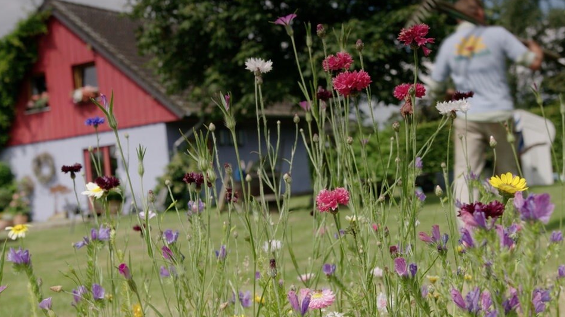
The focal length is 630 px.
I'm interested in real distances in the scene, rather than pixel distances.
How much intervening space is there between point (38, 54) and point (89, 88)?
2.66 metres

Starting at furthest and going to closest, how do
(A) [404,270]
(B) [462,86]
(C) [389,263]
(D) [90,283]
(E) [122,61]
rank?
(E) [122,61] > (B) [462,86] > (D) [90,283] > (C) [389,263] > (A) [404,270]

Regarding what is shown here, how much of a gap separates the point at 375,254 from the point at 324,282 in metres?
1.64

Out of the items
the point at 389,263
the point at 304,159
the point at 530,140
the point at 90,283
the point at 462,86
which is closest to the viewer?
the point at 389,263

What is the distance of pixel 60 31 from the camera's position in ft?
62.0

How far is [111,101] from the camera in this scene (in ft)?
3.42

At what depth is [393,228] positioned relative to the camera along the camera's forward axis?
5.23 metres

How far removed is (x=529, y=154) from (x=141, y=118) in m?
10.1

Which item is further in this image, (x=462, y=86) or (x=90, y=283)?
(x=462, y=86)

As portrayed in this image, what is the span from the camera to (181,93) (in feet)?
56.2

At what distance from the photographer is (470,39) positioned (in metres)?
5.00

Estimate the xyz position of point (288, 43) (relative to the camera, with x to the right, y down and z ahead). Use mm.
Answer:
(141, -2728, 14891)

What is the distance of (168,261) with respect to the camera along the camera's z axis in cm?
150

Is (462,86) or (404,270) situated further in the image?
(462,86)

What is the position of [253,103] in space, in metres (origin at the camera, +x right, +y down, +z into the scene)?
(-0.70, -1.32, 15.11)

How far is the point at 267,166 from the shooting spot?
13579mm

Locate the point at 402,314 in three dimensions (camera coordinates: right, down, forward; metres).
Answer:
(0.29, 0.38, 1.53)

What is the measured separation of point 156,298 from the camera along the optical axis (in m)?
3.96

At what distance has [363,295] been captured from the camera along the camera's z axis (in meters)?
1.56

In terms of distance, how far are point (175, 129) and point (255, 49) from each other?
15.2ft

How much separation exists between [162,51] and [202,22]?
1844mm

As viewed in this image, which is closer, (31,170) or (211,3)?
(211,3)

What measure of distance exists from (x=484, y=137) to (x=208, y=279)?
3.56 metres
